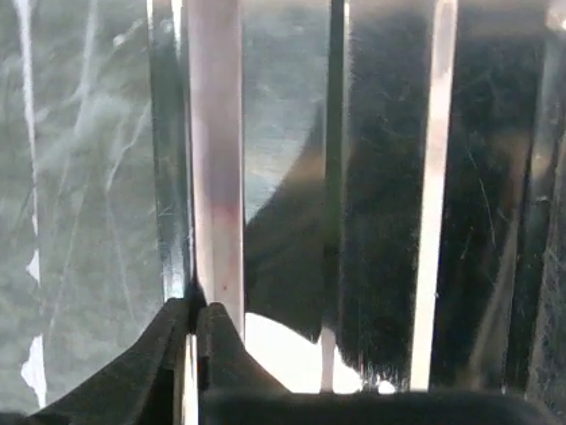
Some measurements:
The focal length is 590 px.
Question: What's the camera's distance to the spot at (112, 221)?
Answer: 17 cm.

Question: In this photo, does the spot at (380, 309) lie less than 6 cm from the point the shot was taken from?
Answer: No.

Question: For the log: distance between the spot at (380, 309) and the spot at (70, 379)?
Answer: 10 cm.

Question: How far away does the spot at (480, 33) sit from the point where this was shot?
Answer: 13 cm.

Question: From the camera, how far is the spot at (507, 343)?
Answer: 14 cm.

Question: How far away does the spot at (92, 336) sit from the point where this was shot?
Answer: 18 cm.

